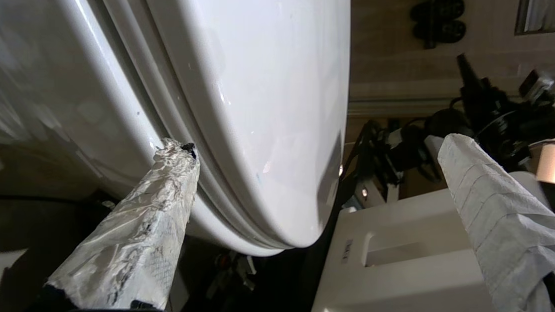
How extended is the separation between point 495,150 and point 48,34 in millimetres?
669

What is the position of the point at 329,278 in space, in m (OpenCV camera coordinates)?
(0.062, 0.147, 0.379)

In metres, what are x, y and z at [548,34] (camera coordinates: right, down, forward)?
(1.368, -0.614, 1.580)

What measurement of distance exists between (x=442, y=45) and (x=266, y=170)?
1908 millimetres

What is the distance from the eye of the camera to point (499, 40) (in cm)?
165.4

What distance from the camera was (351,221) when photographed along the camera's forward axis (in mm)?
443

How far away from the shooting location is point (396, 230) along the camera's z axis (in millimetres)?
402

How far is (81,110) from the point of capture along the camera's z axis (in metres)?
0.160

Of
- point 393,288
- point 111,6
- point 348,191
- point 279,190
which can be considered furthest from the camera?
point 348,191

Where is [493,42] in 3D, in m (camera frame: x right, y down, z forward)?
(1.139, -0.602, 1.665)

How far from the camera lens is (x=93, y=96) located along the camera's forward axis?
15.0 cm

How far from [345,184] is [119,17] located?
1.526 feet

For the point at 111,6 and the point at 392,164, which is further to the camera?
the point at 392,164

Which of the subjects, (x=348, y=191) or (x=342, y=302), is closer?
(x=342, y=302)

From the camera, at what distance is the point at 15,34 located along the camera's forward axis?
0.138m

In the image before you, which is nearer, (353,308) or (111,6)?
(111,6)

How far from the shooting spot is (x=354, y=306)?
34.2cm

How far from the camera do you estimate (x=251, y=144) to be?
0.180 meters

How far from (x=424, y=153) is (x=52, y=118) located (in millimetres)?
626

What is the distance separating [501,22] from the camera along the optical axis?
1.622 metres

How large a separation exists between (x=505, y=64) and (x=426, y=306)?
185.4 centimetres

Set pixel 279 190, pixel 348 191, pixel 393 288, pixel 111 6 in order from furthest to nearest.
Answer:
pixel 348 191, pixel 393 288, pixel 279 190, pixel 111 6

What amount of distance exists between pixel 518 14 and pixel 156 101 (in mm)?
2039
